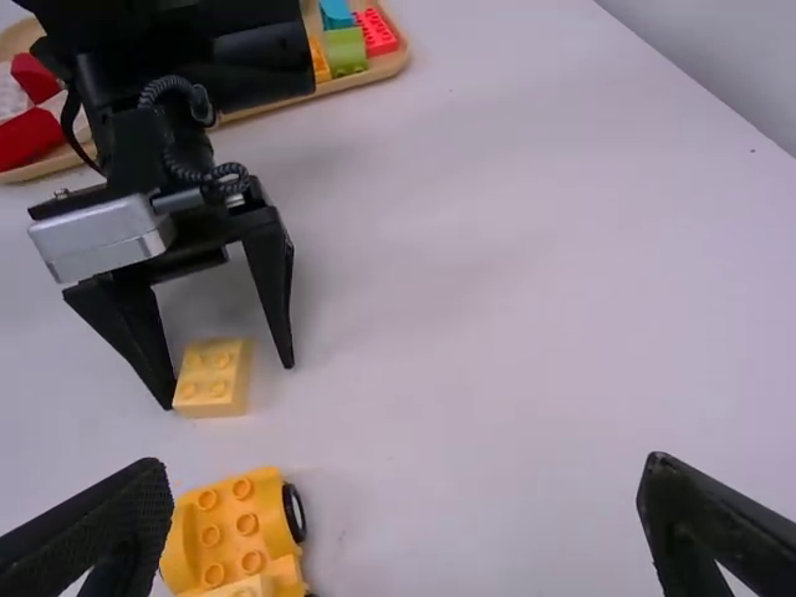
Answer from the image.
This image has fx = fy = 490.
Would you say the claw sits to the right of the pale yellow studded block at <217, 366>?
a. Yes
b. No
a
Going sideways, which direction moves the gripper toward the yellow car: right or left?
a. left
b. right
a
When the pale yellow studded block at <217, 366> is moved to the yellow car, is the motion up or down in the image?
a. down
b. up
a
